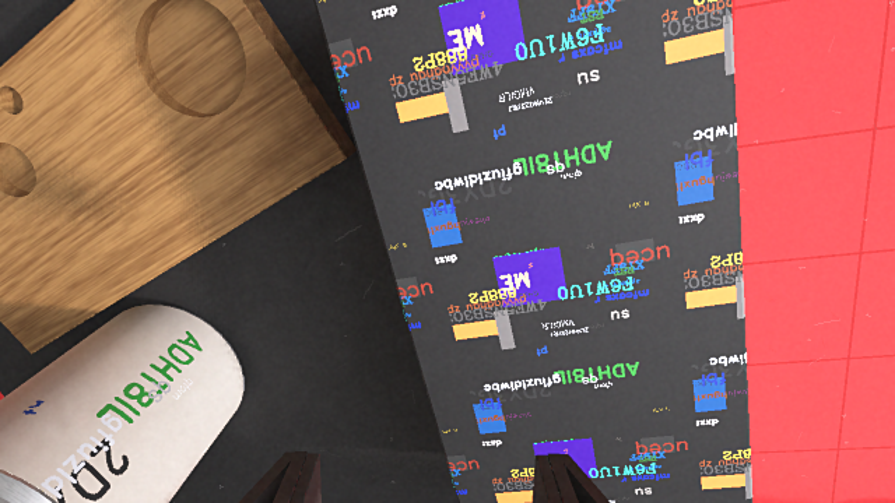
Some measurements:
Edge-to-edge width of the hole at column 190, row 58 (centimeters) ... 4 cm
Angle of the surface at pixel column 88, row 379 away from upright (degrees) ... 0°
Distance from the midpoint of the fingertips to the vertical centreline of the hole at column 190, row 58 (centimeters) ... 13 cm
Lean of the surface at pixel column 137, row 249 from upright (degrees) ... 90°
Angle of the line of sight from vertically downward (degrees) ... 24°
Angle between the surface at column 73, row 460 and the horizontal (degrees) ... 90°
